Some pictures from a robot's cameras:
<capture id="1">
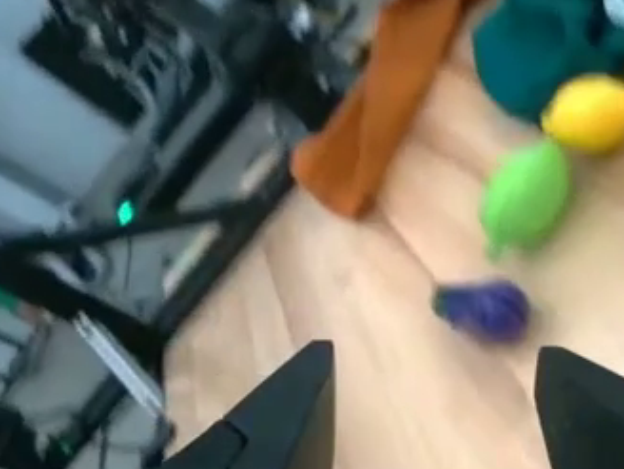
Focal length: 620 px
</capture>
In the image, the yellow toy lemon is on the right.
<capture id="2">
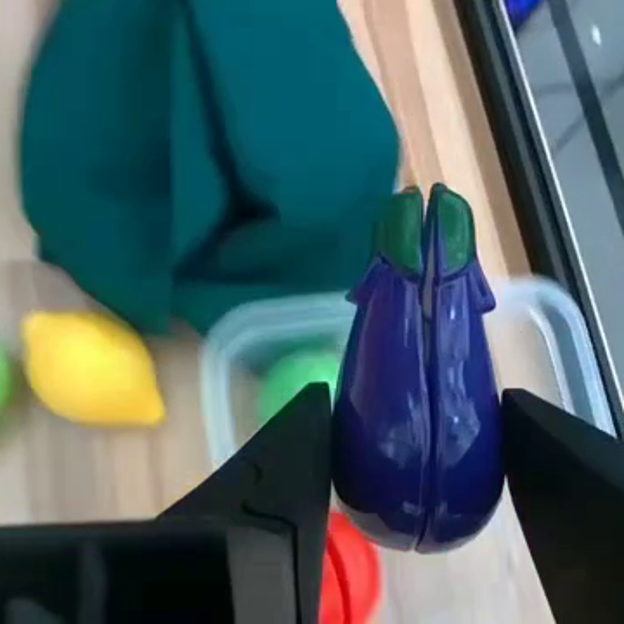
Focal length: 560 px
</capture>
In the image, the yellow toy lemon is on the left.
